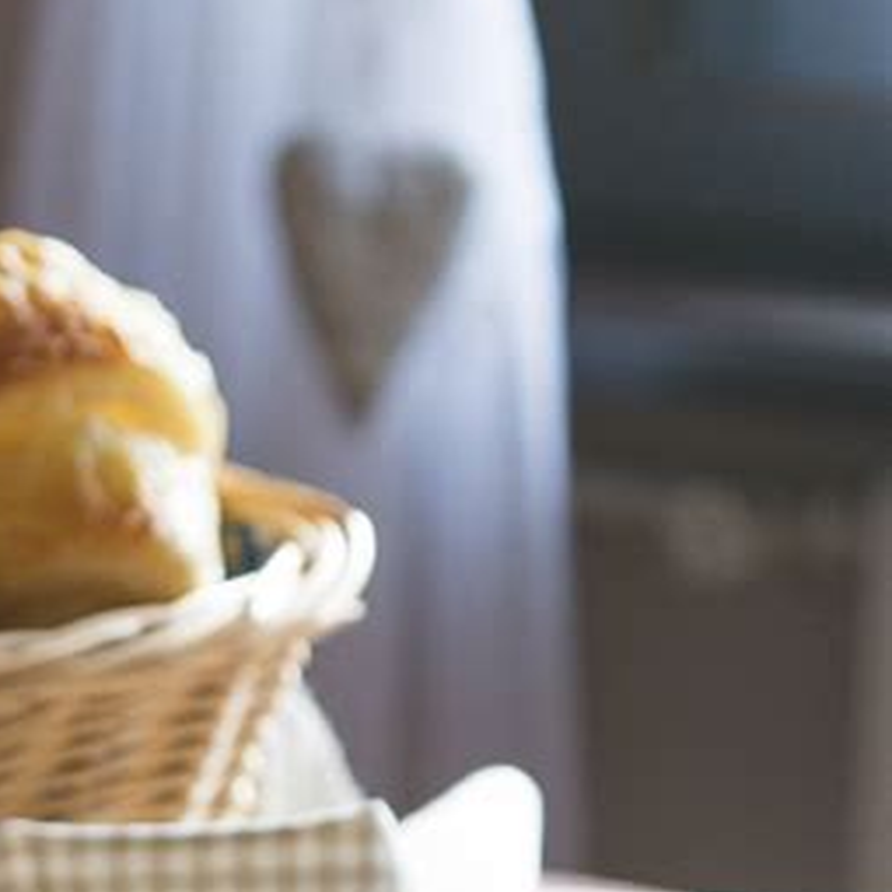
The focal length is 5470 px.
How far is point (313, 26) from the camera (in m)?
1.83
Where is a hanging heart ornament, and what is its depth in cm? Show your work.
Position in the image: (369, 246)
Opposite edges: (358, 414), (372, 152)
Apparent span = √((372 - 358)² + (414 - 152)²) = 262 px
Actual span ≈ 8.7 cm
Depth = focal length · actual span / apparent span = 5470 · 8.7 / 262 = 181.6 cm
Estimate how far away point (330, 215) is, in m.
1.83
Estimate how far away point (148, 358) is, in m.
1.07
